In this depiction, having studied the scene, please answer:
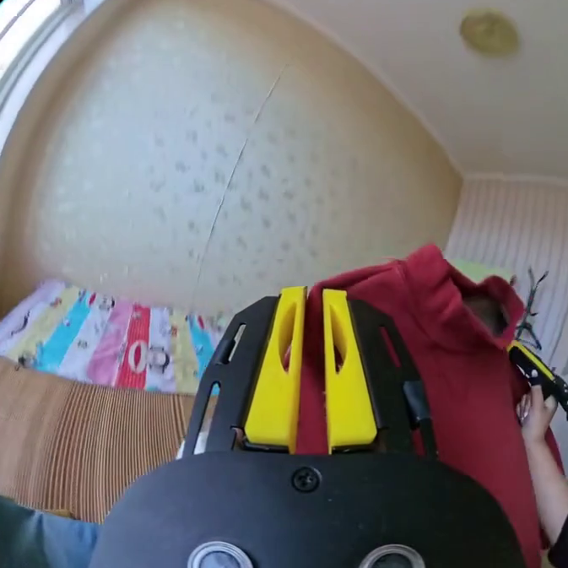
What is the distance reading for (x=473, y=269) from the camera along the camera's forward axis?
2055mm

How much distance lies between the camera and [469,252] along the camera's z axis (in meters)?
2.387

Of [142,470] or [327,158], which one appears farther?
[327,158]

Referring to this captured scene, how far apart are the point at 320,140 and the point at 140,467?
2.164 m

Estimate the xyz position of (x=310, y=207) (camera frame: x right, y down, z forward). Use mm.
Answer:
(201, -622, 1872)

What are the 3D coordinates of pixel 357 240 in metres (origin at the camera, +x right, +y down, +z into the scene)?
(0.681, -0.408, 2.144)

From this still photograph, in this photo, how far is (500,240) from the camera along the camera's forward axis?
2.060 metres

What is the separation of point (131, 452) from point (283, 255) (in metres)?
1.631

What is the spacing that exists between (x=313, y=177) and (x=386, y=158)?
85.3 cm

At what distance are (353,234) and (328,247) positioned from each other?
288mm

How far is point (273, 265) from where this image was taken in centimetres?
188.3

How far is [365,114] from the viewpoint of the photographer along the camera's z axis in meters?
1.780

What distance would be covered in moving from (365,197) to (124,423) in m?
2.274

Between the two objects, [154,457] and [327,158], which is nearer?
[154,457]

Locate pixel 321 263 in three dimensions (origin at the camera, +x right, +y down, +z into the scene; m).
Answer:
(0.322, -0.178, 2.068)

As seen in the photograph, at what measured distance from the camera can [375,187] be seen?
205.5 cm

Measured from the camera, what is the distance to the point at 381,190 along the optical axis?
2.086m

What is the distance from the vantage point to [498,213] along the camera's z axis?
6.955ft

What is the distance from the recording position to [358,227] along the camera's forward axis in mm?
2106

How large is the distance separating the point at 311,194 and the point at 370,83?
1321 millimetres
